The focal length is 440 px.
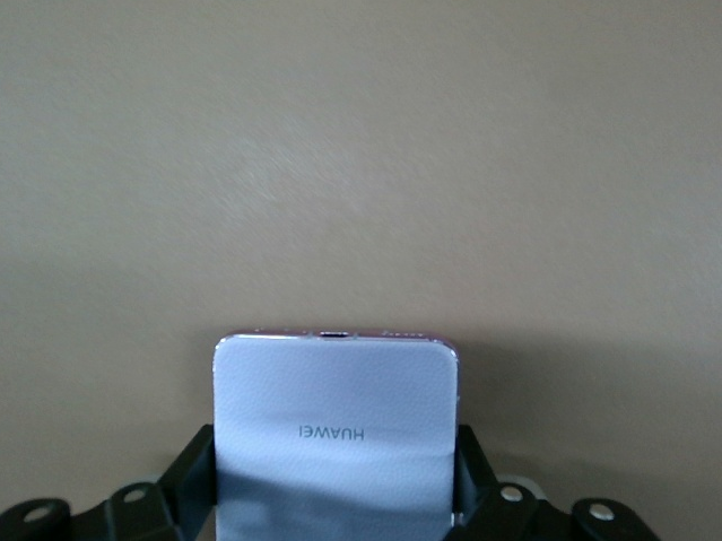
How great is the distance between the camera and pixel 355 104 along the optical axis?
0.153m

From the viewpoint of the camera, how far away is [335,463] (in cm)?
12.9

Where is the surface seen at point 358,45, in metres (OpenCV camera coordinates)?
(-0.001, -0.079, 0.153)

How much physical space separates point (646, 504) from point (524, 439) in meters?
0.047

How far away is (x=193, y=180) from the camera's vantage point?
0.513 feet

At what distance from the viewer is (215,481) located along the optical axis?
13.9cm

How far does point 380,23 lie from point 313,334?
11.0 cm

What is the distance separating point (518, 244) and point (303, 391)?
0.086m

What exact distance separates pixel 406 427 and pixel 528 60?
0.421ft

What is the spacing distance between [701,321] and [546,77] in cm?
9.9

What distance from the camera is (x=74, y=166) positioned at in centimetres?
15.9

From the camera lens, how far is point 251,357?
130 mm

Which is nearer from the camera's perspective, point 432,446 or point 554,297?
point 432,446

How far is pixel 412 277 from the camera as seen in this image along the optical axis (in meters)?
0.152

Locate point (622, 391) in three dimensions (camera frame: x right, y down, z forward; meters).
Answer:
(0.090, 0.042, 0.148)

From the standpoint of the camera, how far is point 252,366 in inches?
5.12

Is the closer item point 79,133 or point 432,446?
point 432,446

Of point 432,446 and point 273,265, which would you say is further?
point 273,265

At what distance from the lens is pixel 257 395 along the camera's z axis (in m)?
0.130

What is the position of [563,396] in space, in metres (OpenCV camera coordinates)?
(0.070, 0.044, 0.149)

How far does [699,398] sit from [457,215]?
104mm
